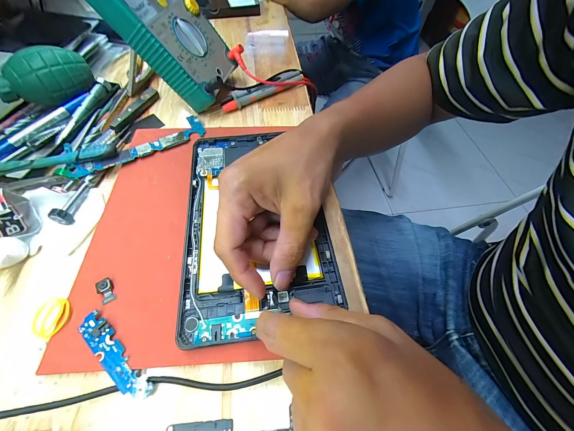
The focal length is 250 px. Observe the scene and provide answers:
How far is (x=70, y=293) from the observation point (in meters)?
0.192

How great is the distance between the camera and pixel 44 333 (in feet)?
0.588

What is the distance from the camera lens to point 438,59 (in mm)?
284

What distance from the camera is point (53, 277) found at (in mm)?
205

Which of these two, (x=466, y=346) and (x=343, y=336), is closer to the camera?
(x=343, y=336)

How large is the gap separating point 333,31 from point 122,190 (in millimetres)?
738

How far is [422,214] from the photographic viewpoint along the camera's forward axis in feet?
3.822

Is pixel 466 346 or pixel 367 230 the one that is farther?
pixel 367 230

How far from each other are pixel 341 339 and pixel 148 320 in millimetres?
152

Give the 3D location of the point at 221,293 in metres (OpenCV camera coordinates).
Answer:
(-0.051, 0.060, 0.190)

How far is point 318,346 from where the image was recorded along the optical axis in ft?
0.338

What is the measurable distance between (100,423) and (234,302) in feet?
0.346

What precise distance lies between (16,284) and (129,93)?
261mm

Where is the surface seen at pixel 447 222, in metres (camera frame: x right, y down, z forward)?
(0.750, 0.034, 1.150)

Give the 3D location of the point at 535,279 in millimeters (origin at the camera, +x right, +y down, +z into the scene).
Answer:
(246, 64, 244)

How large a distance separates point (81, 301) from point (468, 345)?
1.385ft

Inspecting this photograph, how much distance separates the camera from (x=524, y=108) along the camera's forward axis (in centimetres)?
24.3

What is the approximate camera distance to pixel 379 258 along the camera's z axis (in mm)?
394

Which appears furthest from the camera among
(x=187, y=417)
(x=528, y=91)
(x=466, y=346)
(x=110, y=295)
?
(x=466, y=346)

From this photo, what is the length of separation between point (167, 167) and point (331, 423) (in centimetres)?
25.9

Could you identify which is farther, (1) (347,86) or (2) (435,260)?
(1) (347,86)

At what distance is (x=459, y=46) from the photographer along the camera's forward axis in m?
0.259

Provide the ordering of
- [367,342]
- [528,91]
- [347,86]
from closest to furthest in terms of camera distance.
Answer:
[367,342] < [528,91] < [347,86]
